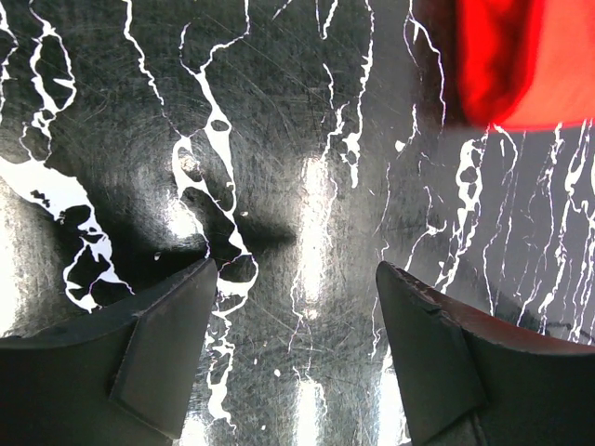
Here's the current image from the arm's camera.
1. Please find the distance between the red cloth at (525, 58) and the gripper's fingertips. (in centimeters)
15.4 cm
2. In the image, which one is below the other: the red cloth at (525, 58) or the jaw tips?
the jaw tips
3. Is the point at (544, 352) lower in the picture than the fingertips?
yes
